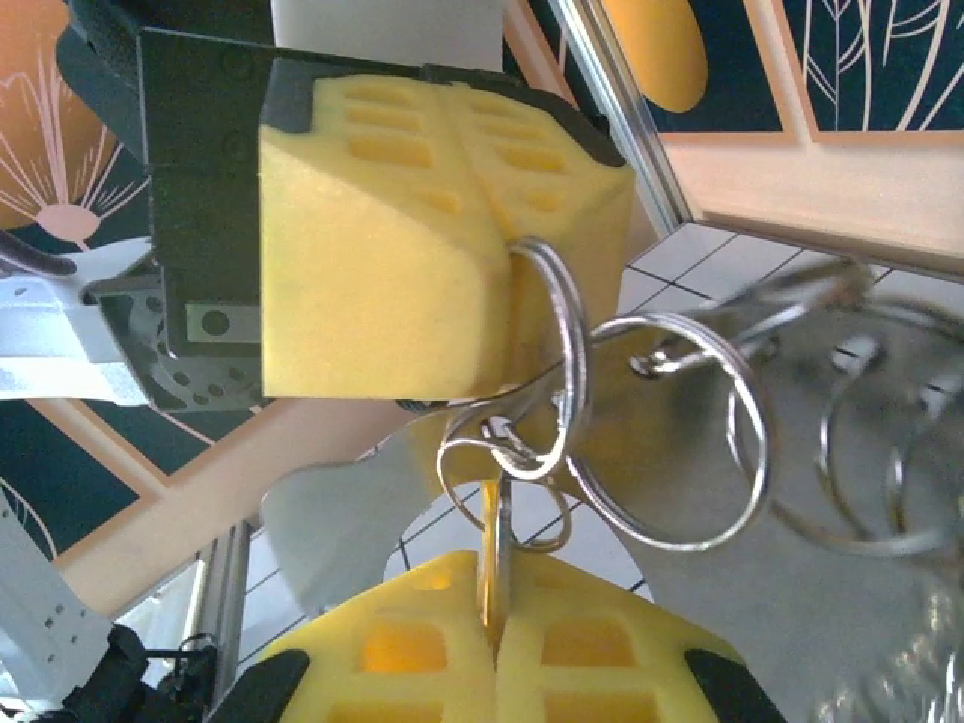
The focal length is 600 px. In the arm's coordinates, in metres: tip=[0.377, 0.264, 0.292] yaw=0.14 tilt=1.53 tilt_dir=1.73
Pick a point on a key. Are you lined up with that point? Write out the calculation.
Key: pixel (494, 561)
Where the gripper would land if lowered vertically: (494, 587)
Gap right in the picture ≈ 0.006 m
Gap up in the picture ≈ -0.007 m, ignoring height (the point only appears above the landing spot because of the viewpoint)
Picture right, in the arm's axes = (cos(yaw), sin(yaw)) = (cos(0.14), sin(0.14)) = (0.990, 0.140)
Picture up, in the arm's axes = (-sin(yaw), cos(yaw)) = (-0.140, 0.990)
Move = gap right × picture right + gap up × picture up = 0.006 × (0.990, 0.140) + (-0.007) × (-0.140, 0.990) = (0.007, -0.006) m
New position = tip + move = (0.377, 0.264) + (0.007, -0.006) = (0.384, 0.258) m
Length of the move = √(0.007² + (-0.006)²) = 0.009 m
Lined up (within 0.02 m)? 0.009 < 0.02, so yes
